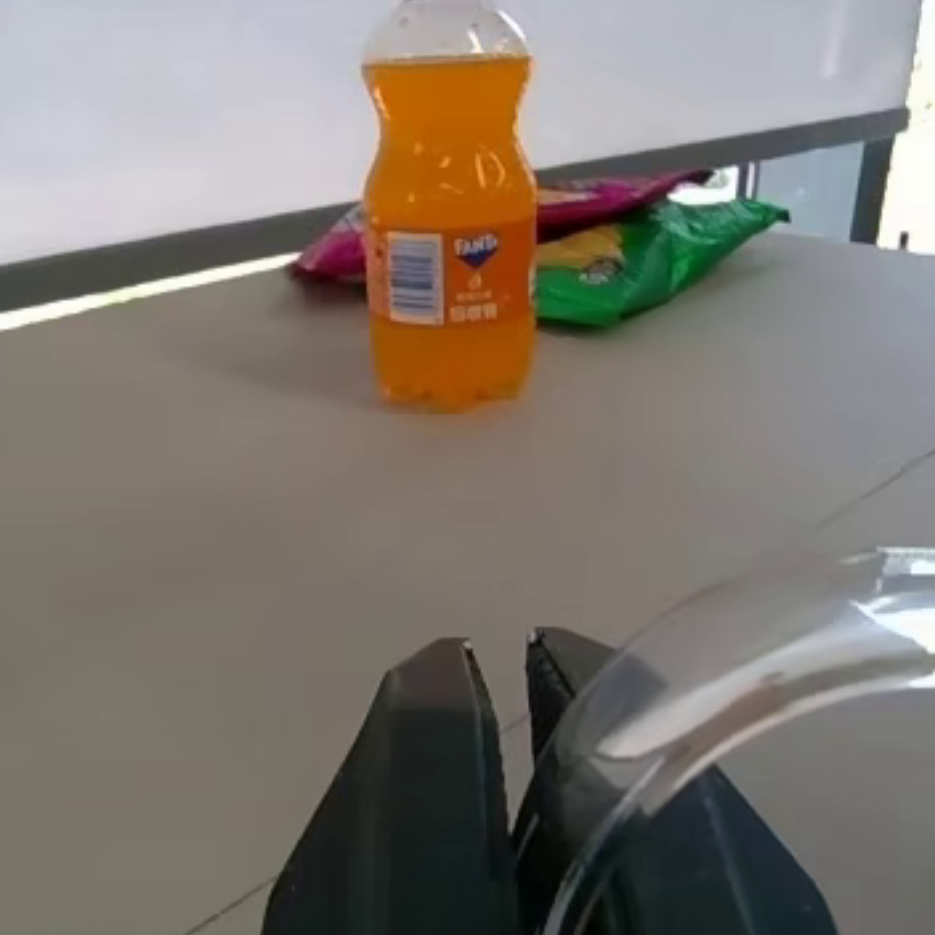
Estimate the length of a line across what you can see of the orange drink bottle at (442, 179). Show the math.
Real size ≈ 6.0 cm
Edge pixels: (367, 179), (535, 179)
Apparent size = 535 − 367 = 168 px
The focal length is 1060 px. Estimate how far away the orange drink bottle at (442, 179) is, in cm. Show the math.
Distance = focal length × real size / apparent size = 1060 × 6.0 / 168 = 37.9 cm
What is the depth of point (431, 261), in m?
0.374
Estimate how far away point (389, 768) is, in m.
0.073
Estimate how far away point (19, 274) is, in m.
0.671
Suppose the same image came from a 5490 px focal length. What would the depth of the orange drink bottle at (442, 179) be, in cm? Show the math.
Distance = focal length × real size / apparent size = 5490 × 6.0 / 168 = 196.1 cm
